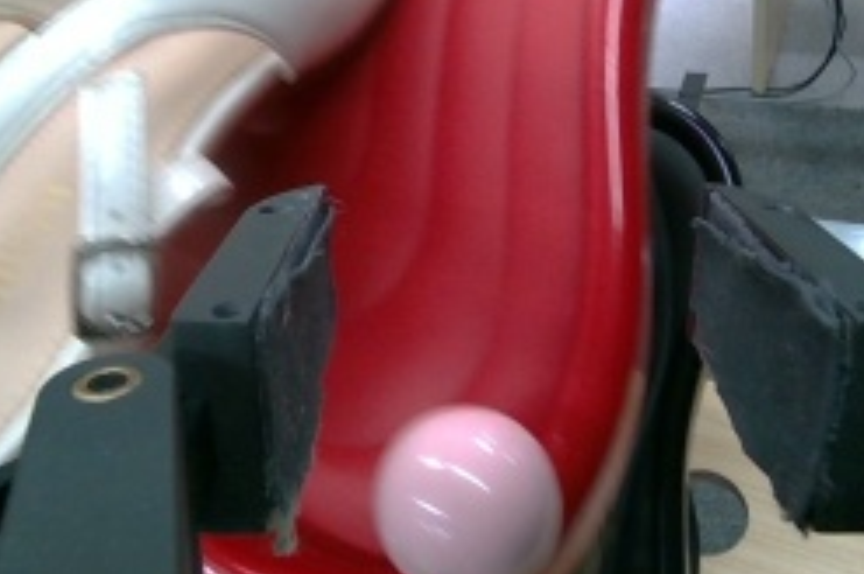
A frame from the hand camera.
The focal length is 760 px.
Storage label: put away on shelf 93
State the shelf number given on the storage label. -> Shelf 93
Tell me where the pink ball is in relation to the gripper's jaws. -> The pink ball is low down between the two dark jaws, in front of the glossy red surface.
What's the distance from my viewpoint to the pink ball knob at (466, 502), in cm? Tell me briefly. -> Looks like 12.3 centimetres.
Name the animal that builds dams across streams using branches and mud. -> The beaver builds dams across streams using branches and mud.
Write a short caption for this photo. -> Gripper jaws around a glossy red object
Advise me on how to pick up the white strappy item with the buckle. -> Grip it gently by its sturdier part so the thin straps and buckle aren't strained.
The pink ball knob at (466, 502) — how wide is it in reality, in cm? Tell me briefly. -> Around 3.2 centimetres, I'd say.
